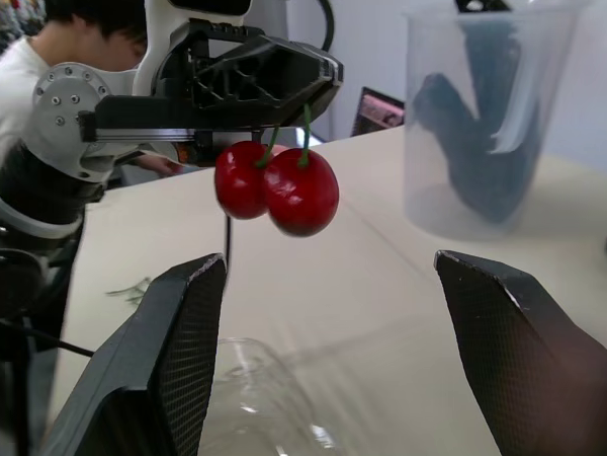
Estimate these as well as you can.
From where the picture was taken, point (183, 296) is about seven centimetres away.
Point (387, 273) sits forty-six centimetres from the camera.
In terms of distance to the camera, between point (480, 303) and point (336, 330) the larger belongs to point (336, 330).
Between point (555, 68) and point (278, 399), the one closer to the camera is point (278, 399).
